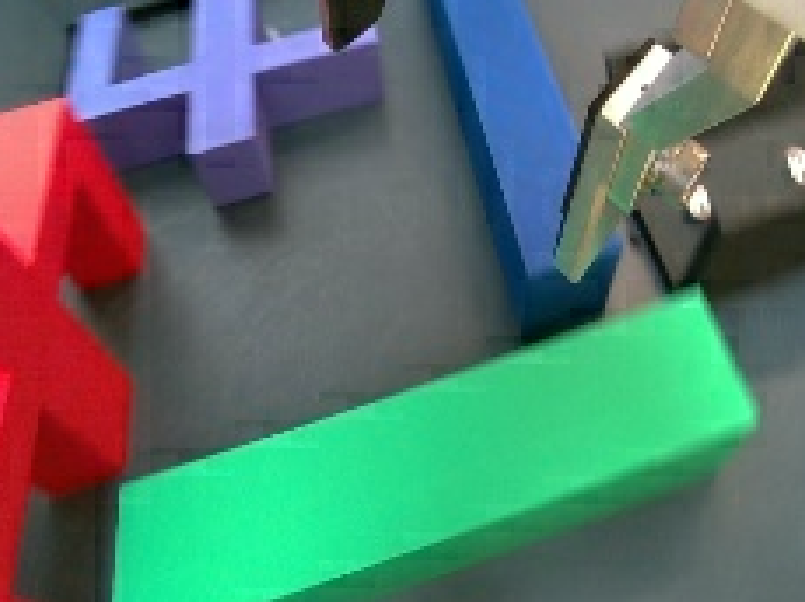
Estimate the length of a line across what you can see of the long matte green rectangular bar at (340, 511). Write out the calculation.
Real size ≈ 19.7 cm
Opposite edges: (117, 588), (736, 375)
Size in pixels = √((736 − 117)² + (588 − 375)²) = 655 px
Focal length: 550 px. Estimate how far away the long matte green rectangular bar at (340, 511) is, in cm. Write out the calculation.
Depth = focal length × real size / size in pixels = 550 × 19.7 / 655 = 16.5 cm
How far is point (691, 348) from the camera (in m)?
0.180
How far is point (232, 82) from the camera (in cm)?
26.5
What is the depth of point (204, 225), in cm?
26.6
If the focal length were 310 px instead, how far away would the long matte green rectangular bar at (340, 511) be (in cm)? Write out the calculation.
Depth = focal length × real size / size in pixels = 310 × 19.7 / 655 = 9.3 cm
